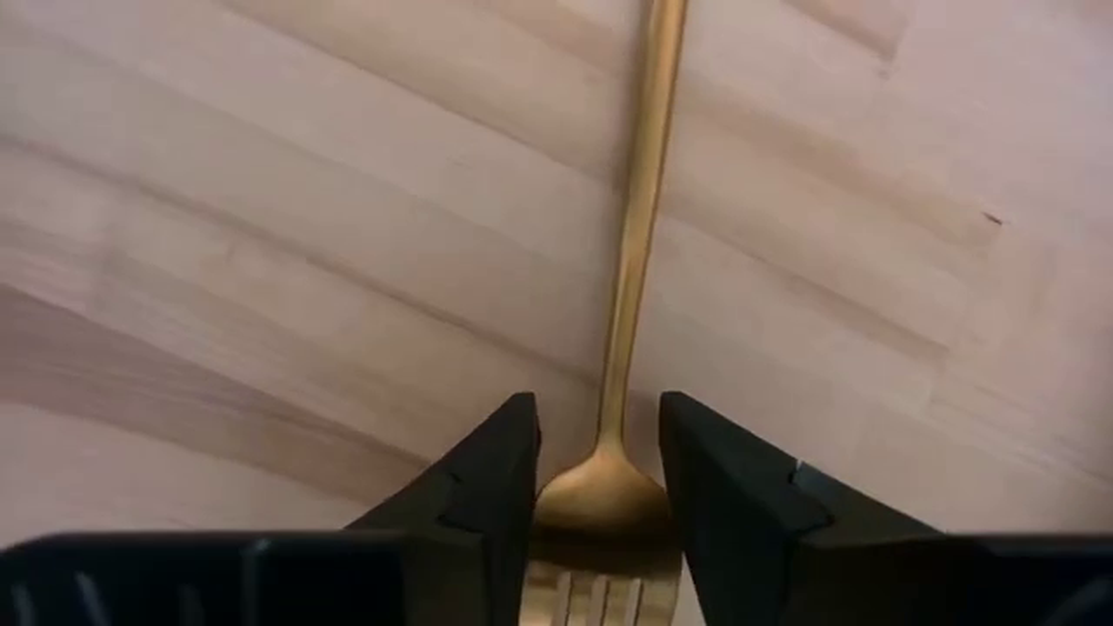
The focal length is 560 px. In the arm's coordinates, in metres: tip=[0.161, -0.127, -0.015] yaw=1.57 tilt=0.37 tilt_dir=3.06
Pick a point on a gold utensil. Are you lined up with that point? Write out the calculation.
Gold utensil: pixel (604, 546)
Spot straight below the gripper: (606, 411)
Error right in the picture: about -0.002 m
Error up in the picture: about -0.022 m
Picture right, in the arm's axes = (cos(yaw), sin(yaw)) = (cos(1.57), sin(1.57)) = (0.001, 1.000)
Picture up, in the arm's axes = (-sin(yaw), cos(yaw)) = (-1.000, 0.001)
Move = error right * picture right + error up * picture up = -0.002 * (0.001, 1.000) + (-0.022) * (-1.000, 0.001) = (0.022, -0.002) m
Target = tip + move = (0.161, -0.127) + (0.022, -0.002) = (0.183, -0.129) m
Length of the move = sqrt(0.022^2 + (-0.002)^2) = 0.022 m
Lined up (within 0.02 m)? 0.022 >= 0.02, so no
